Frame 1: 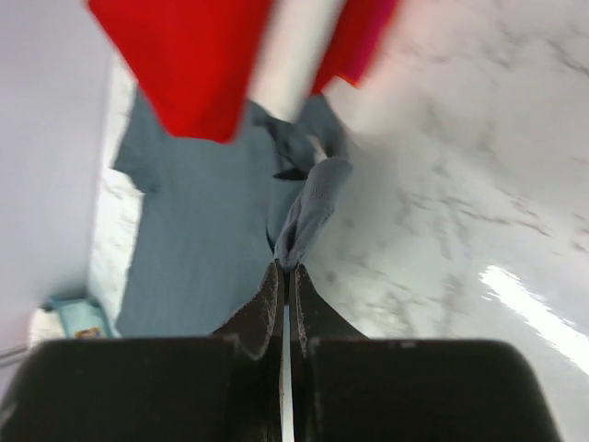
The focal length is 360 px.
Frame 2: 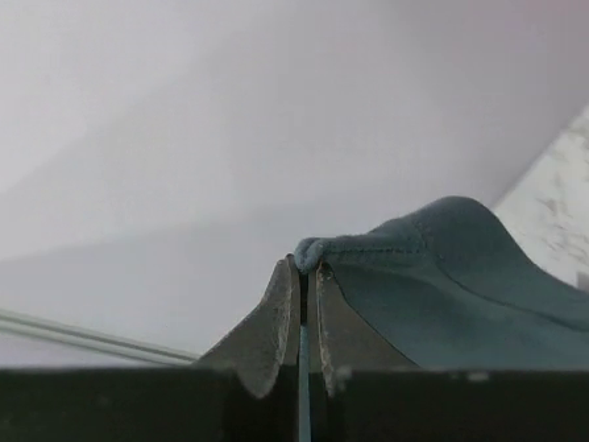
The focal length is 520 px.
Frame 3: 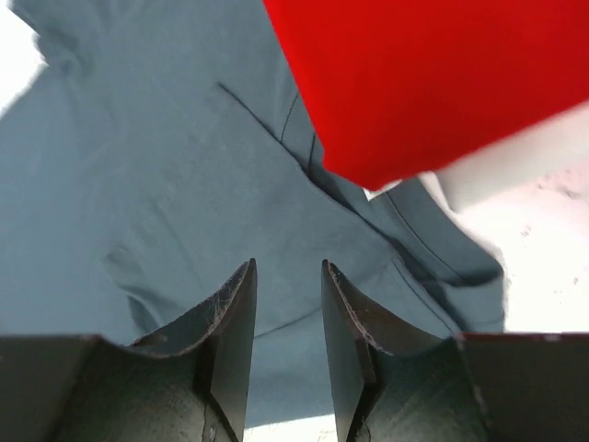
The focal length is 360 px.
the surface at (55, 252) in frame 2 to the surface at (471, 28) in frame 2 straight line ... 72.8 centimetres
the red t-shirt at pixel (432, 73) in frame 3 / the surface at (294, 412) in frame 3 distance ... 25.0 centimetres
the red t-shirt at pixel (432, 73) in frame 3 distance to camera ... 10.6 centimetres
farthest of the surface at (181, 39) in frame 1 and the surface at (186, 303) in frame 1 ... the surface at (186, 303) in frame 1
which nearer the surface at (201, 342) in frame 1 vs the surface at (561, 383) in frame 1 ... the surface at (201, 342) in frame 1
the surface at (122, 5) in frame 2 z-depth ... 59.7 centimetres
